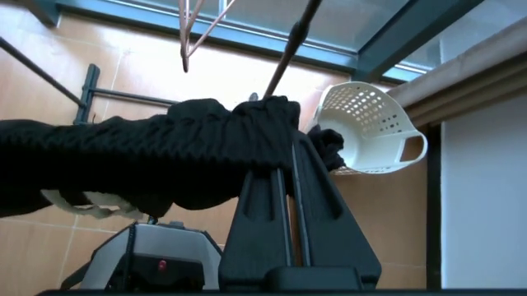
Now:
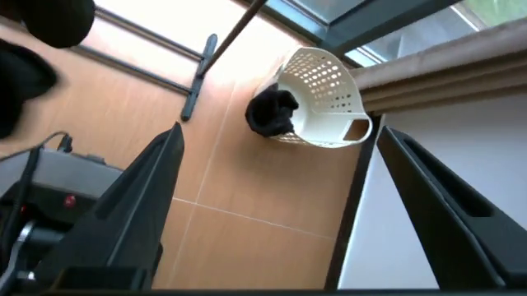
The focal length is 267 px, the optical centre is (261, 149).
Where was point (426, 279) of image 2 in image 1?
out of view
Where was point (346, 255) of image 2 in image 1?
[442, 283]
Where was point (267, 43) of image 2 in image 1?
[303, 86]
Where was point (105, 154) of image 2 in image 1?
[183, 220]
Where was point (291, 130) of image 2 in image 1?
[342, 164]
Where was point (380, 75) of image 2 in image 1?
[423, 88]
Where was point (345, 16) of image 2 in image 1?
[371, 42]
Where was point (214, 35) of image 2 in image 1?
[254, 94]
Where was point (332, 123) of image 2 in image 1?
[385, 146]
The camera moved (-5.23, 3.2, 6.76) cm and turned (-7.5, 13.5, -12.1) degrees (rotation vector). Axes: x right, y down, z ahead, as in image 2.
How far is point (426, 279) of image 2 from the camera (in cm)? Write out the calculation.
Match in image 1: out of view, so can't triangulate
Depth by eye: about 106.4 cm
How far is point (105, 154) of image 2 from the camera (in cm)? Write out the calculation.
Match in image 1: (183, 220)
Lens distortion: small
Without the rotation = (183, 220) rotated by (7.5, -13.5, 12.1) degrees = (100, 163)
Shift in y = 163 - 154 = 9 px, too small to triangulate
Depth by eye: about 102.9 cm
